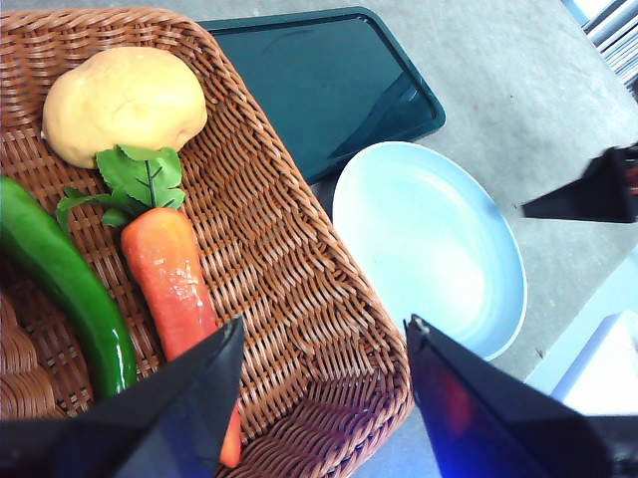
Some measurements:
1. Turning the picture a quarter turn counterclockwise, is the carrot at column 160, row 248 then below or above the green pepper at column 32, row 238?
above
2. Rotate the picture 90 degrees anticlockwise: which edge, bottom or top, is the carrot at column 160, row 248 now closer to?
bottom
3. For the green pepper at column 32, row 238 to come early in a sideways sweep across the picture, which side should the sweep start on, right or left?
left
